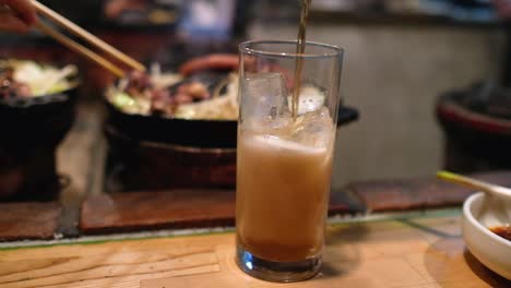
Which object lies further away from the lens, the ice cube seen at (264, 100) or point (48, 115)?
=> Point (48, 115).
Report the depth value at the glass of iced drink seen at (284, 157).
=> Around 42.8 centimeters.
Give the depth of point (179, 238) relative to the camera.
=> Around 49.2 centimeters.
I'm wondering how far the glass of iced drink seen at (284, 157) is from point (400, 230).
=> Around 13.3 centimeters.
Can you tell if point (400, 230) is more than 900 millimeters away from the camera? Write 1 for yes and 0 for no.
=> 0
